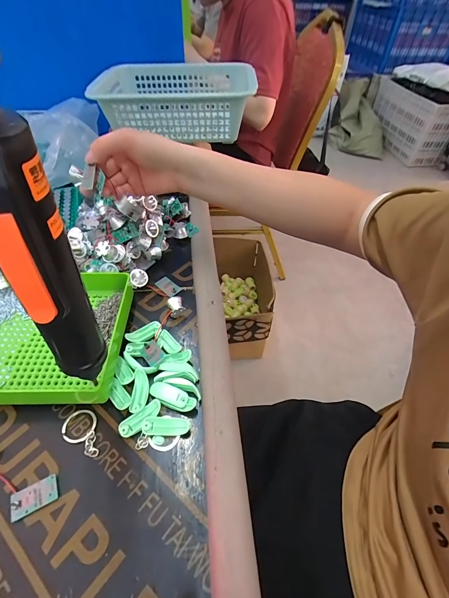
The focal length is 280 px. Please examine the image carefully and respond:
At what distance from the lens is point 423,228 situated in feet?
0.84

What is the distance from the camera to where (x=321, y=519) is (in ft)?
0.98

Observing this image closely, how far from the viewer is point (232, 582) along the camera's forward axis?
19.2 cm

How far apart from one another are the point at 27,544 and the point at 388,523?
0.29 m

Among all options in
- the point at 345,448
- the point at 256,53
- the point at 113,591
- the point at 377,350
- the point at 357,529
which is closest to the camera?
the point at 113,591

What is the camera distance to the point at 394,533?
9.55 inches

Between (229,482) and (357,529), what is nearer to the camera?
(229,482)

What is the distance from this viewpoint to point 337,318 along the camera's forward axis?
1.32 meters

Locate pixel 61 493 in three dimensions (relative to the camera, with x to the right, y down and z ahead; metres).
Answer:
(-0.132, 0.157, 0.230)

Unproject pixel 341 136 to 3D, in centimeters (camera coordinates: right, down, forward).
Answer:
(99.6, -139.4, 242.6)

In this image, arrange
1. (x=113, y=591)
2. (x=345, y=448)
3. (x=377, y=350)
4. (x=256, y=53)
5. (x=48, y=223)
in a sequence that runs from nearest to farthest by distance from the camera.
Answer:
(x=48, y=223) < (x=113, y=591) < (x=345, y=448) < (x=256, y=53) < (x=377, y=350)

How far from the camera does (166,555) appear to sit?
0.21m

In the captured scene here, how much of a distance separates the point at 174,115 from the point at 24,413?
447mm

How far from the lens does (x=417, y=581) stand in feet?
0.72

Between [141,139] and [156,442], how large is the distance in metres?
0.30

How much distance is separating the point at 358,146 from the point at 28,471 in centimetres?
292.9

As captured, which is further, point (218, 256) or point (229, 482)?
point (218, 256)

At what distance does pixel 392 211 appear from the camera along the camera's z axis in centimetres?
28.9

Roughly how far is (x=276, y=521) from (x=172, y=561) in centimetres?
14.7

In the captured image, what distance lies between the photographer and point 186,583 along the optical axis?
200 millimetres

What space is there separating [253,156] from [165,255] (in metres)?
0.76

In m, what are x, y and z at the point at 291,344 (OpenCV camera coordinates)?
(0.266, 0.179, 1.120)

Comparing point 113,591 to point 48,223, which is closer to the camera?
point 48,223
